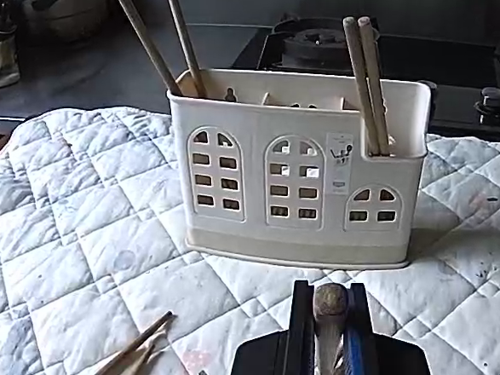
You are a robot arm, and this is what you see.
Query: the white utensil holder at pixel x=282, y=181 how wide
No need to be exact.
Result: About 19 centimetres across.
Query: What is the direct line distance between the white utensil holder at pixel x=282, y=181 and the big white quilt at pixel x=55, y=250? No need to be exact.
Result: Best guess: 22 centimetres.
Query: Range to the big white quilt at pixel x=55, y=250? No need to be exact.
Result: About 43 centimetres.
